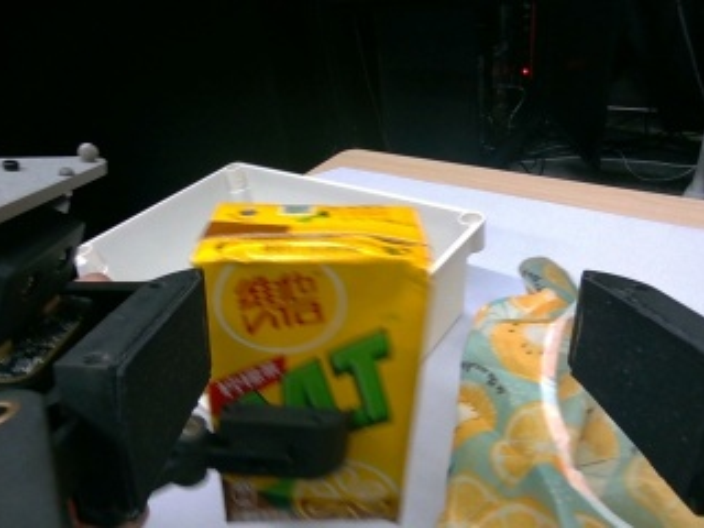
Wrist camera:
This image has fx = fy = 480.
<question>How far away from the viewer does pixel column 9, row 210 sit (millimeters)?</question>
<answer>127 millimeters</answer>
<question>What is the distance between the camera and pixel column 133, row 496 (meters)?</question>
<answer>0.066 meters</answer>
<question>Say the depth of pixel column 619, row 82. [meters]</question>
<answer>1.889 meters</answer>
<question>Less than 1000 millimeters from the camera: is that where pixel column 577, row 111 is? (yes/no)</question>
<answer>No</answer>
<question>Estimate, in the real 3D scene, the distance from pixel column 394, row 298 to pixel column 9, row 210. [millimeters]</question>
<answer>106 millimeters</answer>
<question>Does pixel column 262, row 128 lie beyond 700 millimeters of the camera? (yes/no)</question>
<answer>Yes</answer>
